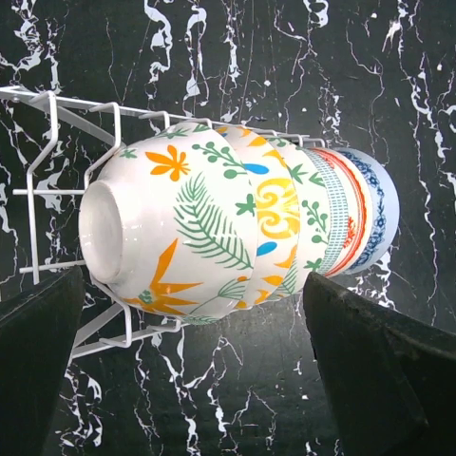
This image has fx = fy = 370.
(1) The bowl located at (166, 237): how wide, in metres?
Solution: 0.094
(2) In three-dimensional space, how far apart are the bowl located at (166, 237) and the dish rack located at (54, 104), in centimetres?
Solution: 8.9
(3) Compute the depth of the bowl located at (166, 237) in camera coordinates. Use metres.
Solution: 0.172
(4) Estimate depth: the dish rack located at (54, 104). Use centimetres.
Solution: 18.7
